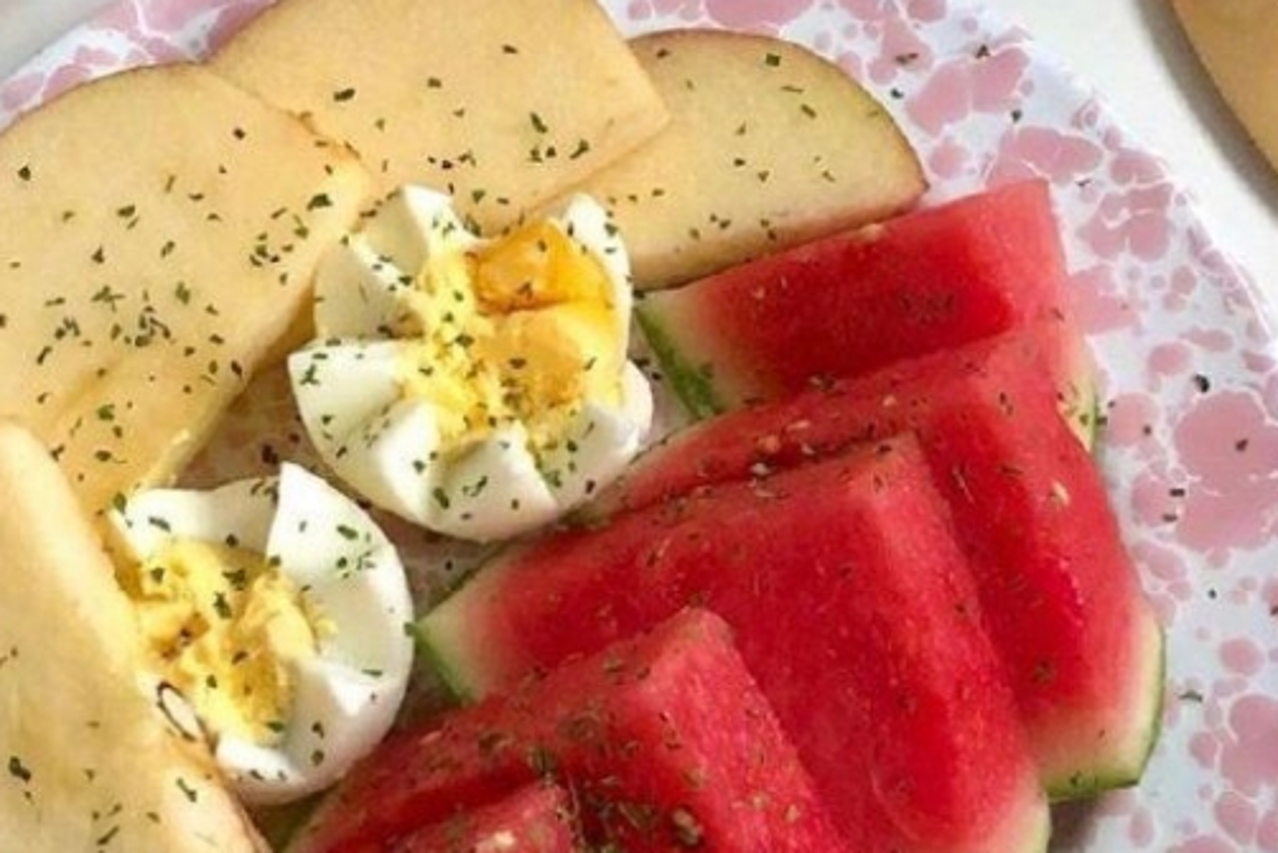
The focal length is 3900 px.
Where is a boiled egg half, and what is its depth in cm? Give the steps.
Pixel: (474, 365)
Edge pixels: (296, 350), (647, 385)
Size in pixels = √((647 - 296)² + (385 - 350)²) = 353 px
Physical size ≈ 4.3 cm
Depth = focal length · physical size / size in pixels = 3900 · 4.3 / 353 = 47.5 cm
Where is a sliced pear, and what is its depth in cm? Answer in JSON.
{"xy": [21, 818], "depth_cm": 44.9}
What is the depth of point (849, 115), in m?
0.493
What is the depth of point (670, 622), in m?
0.454
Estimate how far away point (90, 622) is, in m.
0.452
